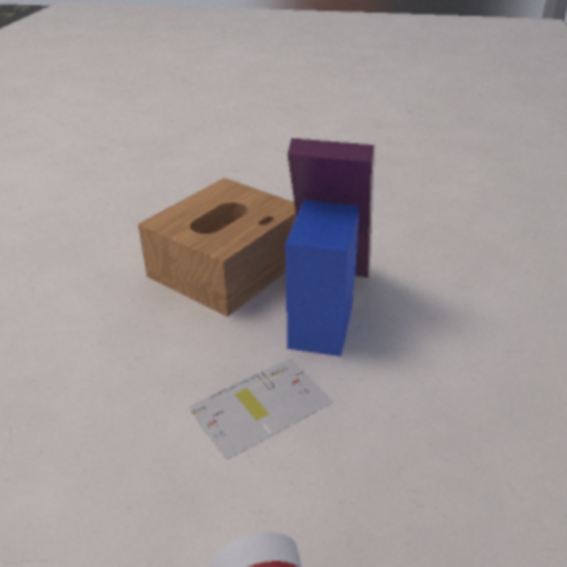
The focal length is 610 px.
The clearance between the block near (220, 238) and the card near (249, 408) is 71 millimeters.
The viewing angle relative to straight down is 54 deg.
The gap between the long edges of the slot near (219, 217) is 29 millimeters.
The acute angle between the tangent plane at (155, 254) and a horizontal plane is 90 deg.
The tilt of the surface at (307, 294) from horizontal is 90 deg.
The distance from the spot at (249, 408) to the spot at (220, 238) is 148 millimeters.
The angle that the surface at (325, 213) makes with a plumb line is 90 deg.
